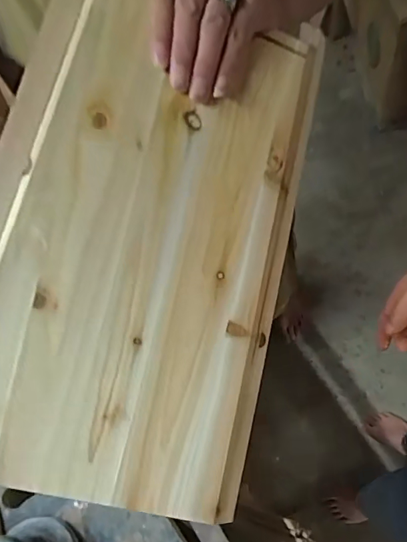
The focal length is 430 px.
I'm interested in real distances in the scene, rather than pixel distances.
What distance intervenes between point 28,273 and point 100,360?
85mm

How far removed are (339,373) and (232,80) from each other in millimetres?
1196

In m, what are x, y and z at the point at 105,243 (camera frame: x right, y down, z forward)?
(-0.071, -0.013, 0.392)

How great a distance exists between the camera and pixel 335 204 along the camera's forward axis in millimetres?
1756

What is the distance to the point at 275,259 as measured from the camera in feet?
1.304

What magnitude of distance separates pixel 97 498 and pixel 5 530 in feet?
1.224

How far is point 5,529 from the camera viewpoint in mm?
595

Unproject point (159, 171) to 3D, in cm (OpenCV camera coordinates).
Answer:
(-2.8, -7.0, 40.7)

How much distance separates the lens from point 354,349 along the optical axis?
1444 millimetres

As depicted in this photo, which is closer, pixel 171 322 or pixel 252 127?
pixel 171 322

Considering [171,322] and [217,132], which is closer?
[171,322]

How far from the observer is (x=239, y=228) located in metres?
0.397

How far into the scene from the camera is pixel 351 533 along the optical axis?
1.136m

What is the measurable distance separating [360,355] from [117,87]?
4.081 ft

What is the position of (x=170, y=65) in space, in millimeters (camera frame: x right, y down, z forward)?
(-15, -150, 421)

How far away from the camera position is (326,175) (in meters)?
1.755

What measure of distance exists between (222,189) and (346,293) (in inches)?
48.41

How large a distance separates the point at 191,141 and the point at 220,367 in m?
0.188

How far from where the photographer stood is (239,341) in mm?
372

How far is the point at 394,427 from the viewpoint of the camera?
1.236 metres

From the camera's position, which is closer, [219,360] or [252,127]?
[219,360]
